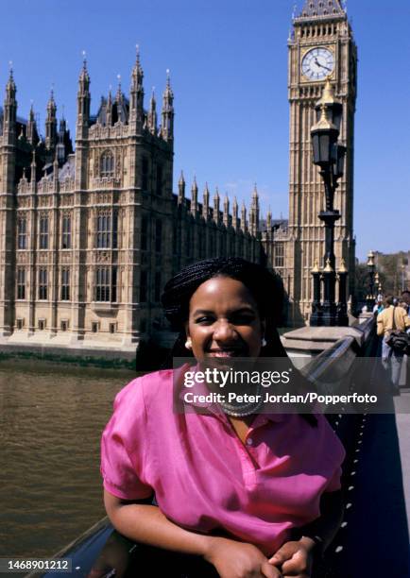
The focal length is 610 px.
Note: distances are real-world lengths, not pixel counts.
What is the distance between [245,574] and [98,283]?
3749 cm

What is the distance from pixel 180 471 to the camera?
1950 millimetres

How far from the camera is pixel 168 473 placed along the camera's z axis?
196 cm

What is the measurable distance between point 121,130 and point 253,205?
33.0 metres

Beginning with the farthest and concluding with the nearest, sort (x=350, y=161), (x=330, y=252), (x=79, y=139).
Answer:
1. (x=350, y=161)
2. (x=79, y=139)
3. (x=330, y=252)

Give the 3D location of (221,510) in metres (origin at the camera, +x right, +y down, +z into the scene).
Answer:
(0.05, 0.70, 1.93)

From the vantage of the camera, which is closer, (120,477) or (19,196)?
(120,477)

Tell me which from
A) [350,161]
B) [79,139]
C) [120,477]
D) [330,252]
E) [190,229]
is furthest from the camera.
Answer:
[350,161]

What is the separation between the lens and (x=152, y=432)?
79.4 inches

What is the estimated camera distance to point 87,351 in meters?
37.6

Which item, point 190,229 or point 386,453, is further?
point 190,229

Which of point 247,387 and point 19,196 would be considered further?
point 19,196

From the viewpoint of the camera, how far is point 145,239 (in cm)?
3891

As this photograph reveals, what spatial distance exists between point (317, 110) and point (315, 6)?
59481 millimetres

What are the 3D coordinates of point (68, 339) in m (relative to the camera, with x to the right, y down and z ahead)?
(-8.75, 3.24, 39.00)

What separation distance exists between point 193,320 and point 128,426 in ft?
1.47

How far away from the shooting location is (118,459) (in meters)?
2.00

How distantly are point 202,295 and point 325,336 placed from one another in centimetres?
830

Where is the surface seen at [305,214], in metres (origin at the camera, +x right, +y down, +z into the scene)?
(10.72, -7.90, 64.88)

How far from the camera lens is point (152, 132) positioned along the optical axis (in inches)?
1567

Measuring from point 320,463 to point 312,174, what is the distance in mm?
65006

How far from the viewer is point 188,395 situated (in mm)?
2107

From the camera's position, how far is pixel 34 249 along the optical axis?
136 feet
